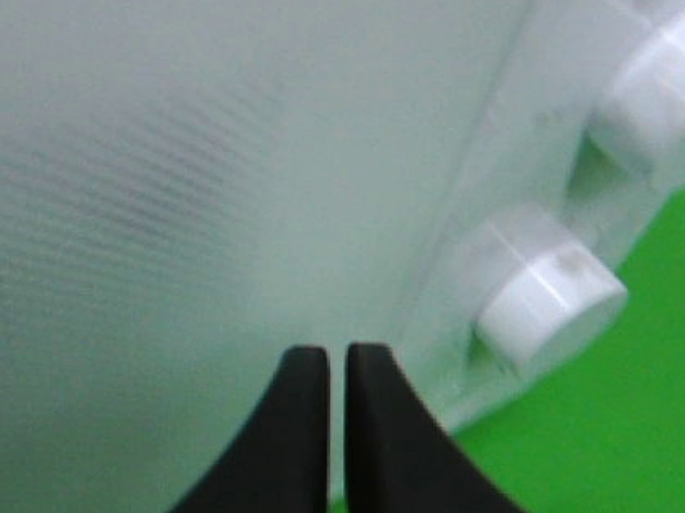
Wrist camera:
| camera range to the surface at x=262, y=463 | 86 millimeters. |
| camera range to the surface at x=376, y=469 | 90 millimeters. |
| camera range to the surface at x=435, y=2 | 130 millimeters. |
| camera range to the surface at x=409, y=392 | 102 millimeters. |
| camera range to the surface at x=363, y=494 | 101 millimeters. |
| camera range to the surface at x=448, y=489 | 82 millimeters. |
